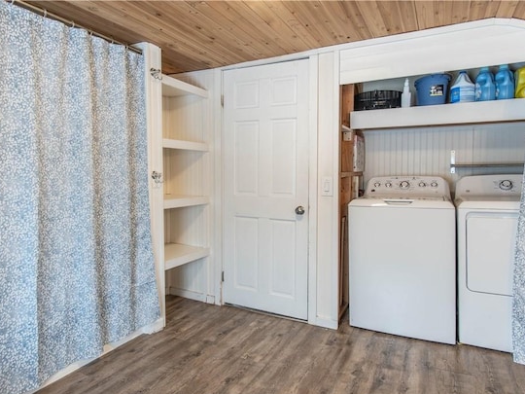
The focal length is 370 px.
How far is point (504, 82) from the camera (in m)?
2.570
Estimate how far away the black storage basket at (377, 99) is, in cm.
301.6
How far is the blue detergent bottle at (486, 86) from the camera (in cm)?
265.4
